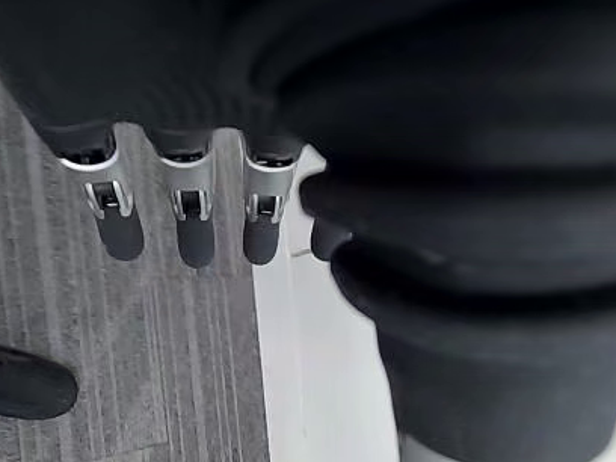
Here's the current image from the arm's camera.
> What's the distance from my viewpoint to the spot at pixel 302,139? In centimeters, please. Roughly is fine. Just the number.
7
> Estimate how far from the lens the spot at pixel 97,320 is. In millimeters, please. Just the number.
475
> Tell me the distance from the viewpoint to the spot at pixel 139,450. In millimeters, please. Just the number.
519
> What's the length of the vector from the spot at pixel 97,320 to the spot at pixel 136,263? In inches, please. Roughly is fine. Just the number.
3
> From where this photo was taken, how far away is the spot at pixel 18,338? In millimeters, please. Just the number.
430
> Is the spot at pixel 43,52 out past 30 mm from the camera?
Yes
